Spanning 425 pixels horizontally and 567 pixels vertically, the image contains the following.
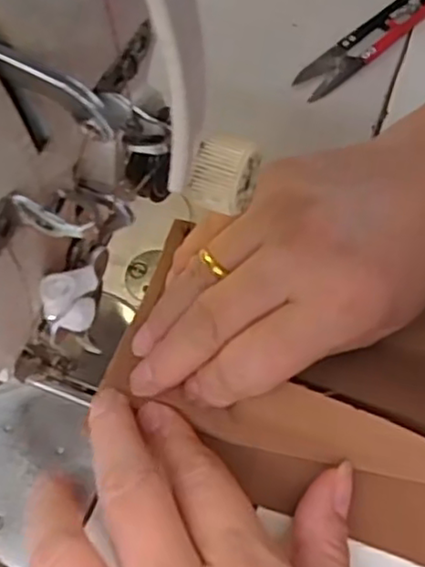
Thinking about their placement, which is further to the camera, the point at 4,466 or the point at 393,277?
the point at 4,466

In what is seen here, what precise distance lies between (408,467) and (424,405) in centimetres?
2.4

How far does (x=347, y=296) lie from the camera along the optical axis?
0.21 metres

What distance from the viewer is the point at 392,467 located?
0.24m

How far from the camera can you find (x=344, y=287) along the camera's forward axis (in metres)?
0.21

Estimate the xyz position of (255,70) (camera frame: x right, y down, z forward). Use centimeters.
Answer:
(2.4, -11.8, 34.3)

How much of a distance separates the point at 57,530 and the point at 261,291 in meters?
0.09

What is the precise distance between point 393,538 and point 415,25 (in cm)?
25.6

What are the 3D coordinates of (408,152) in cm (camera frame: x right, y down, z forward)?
(7.6, -5.1, 24.2)

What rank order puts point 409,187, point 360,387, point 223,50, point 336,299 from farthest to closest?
point 223,50 → point 360,387 → point 409,187 → point 336,299

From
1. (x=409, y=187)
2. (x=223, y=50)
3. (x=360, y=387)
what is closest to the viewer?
(x=409, y=187)

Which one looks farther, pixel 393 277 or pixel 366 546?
pixel 366 546

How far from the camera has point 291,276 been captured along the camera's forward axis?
21.7 centimetres

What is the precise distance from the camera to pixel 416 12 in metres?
0.34

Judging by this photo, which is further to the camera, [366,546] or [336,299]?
[366,546]

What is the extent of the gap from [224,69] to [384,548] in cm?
23.7

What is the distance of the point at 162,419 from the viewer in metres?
0.26

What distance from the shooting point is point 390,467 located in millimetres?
246

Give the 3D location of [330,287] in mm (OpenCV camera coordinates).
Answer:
(38, 1, 210)

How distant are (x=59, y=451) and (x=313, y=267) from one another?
12.5cm

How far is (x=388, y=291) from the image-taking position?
21.3 centimetres

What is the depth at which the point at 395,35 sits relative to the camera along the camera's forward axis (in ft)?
1.10

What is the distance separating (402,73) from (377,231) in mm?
152
